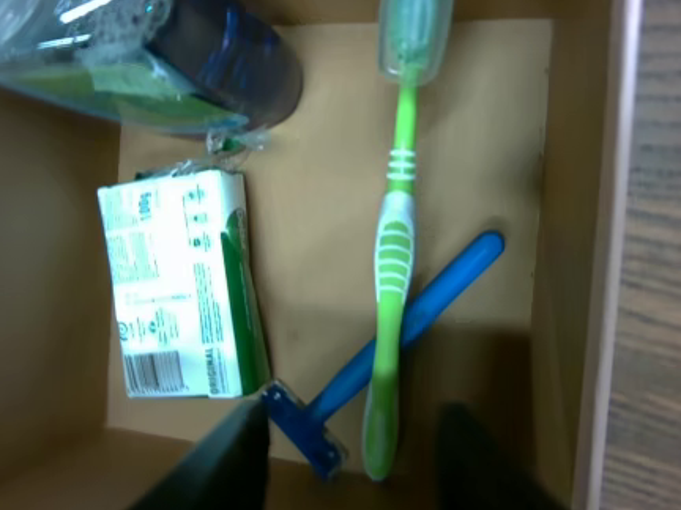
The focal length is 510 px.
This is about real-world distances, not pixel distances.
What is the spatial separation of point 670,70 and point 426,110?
8.6 centimetres

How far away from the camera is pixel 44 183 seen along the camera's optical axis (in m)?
0.189

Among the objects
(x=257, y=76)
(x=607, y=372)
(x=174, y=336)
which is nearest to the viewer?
(x=607, y=372)

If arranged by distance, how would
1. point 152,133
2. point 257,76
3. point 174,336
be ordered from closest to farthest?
1. point 257,76
2. point 174,336
3. point 152,133

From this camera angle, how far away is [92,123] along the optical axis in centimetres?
21.1

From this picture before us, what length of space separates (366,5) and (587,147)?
0.361ft

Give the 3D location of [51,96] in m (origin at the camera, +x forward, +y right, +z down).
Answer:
(0.152, -0.087, -0.048)

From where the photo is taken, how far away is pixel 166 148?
0.225m

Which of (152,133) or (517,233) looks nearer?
(517,233)

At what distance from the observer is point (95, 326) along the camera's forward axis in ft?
0.735

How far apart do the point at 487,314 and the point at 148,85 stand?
0.459ft

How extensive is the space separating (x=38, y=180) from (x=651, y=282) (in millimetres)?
225

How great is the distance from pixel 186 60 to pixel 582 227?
0.110 meters

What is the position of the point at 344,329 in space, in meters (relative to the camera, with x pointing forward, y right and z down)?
(0.208, 0.002, 0.030)

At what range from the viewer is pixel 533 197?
188 millimetres

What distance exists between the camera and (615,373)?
185mm

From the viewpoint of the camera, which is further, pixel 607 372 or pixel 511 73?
pixel 511 73

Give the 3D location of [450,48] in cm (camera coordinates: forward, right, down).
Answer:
(19.4, 4.2, -7.9)

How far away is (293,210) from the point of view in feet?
0.693

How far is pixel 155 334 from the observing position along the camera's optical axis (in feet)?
0.651

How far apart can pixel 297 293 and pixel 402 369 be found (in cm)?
5.2

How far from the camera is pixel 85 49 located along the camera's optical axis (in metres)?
0.121

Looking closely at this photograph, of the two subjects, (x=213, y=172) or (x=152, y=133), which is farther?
(x=152, y=133)
